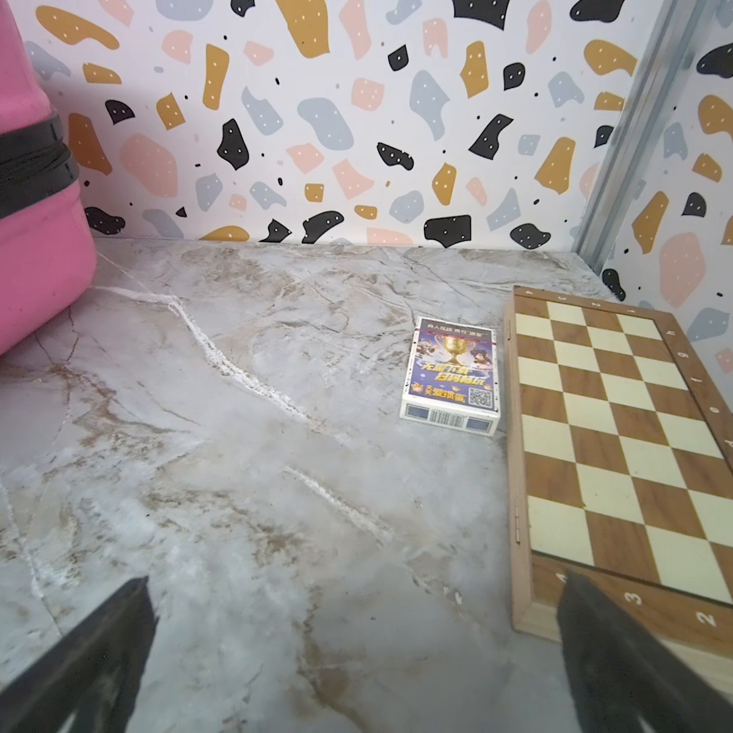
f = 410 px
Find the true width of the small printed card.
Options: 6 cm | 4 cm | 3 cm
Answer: 6 cm
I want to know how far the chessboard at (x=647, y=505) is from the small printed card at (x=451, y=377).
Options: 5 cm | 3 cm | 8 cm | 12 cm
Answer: 12 cm
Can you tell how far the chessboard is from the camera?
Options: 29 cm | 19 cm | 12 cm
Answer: 19 cm
